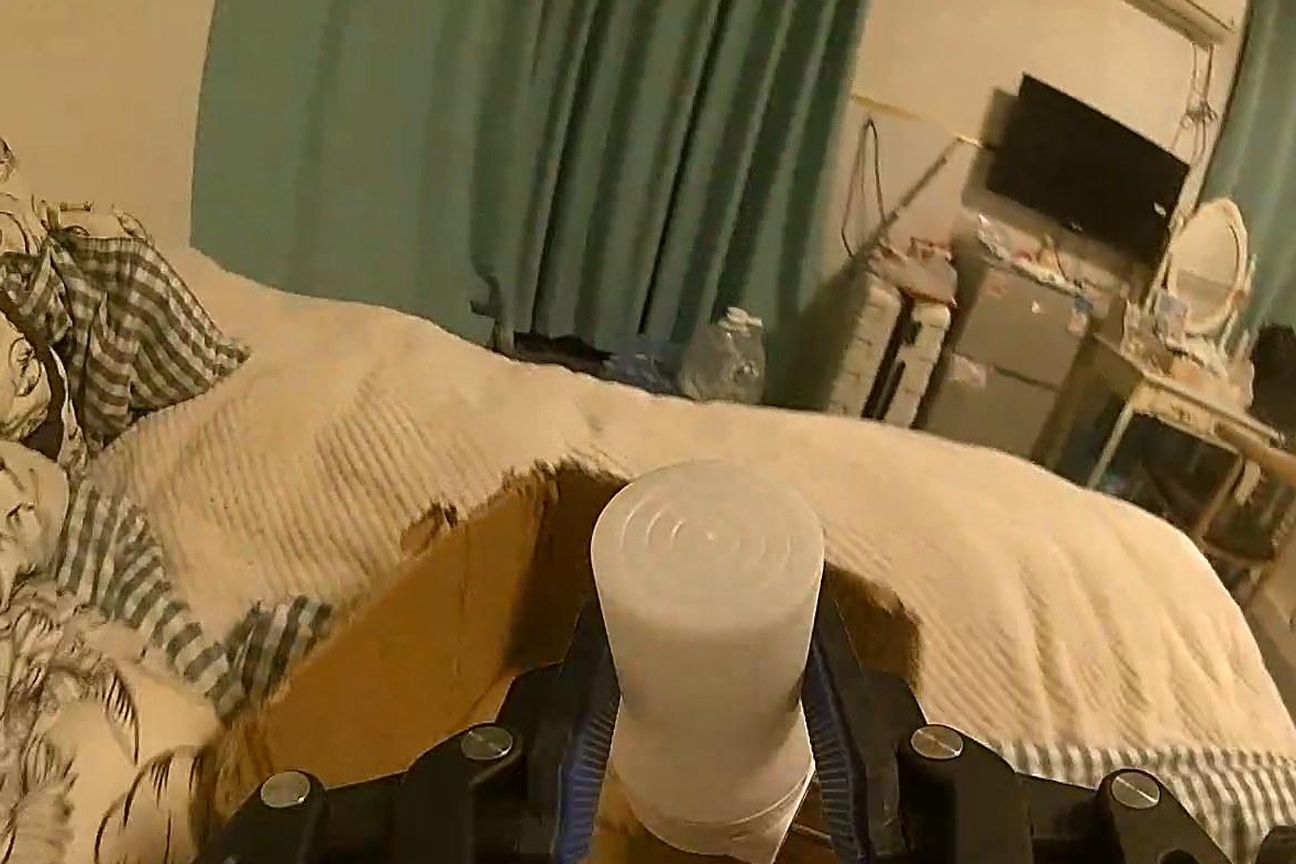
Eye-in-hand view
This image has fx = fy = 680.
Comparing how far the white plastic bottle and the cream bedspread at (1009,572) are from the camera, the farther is the cream bedspread.
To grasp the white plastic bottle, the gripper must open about 1.1 in.
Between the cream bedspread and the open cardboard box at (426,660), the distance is 17.5 in.
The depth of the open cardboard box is 11.7 in.
